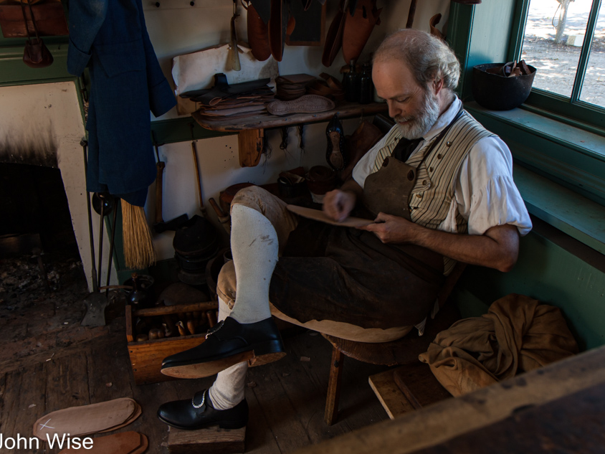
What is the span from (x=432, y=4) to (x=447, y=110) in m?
1.20

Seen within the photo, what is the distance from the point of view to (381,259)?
1.81 meters

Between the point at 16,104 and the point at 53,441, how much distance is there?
169cm

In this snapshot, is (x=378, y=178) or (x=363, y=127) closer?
(x=378, y=178)

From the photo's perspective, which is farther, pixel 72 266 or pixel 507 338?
pixel 72 266

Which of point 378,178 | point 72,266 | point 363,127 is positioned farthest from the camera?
point 72,266

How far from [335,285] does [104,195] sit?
1.57 meters

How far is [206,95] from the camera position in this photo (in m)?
2.51

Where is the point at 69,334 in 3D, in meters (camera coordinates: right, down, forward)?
(-1.40, 0.64, 2.75)

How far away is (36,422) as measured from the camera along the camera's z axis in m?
2.17

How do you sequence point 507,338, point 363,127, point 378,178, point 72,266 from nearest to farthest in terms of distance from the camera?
point 507,338, point 378,178, point 363,127, point 72,266

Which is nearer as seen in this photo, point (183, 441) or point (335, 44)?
point (183, 441)

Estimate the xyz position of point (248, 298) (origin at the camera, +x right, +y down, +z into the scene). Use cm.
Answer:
(-20, 26, 166)

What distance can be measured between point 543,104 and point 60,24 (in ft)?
7.67

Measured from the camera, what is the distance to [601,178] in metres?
1.73

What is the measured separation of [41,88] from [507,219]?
2.36 metres

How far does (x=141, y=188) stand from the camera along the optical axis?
2.44 metres

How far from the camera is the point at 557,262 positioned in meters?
1.59

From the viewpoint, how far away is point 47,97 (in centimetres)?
245

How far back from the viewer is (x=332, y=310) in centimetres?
172

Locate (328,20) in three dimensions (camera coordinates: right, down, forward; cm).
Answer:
(16, -127, 279)

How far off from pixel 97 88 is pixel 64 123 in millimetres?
518

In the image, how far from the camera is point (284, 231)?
2.08 m
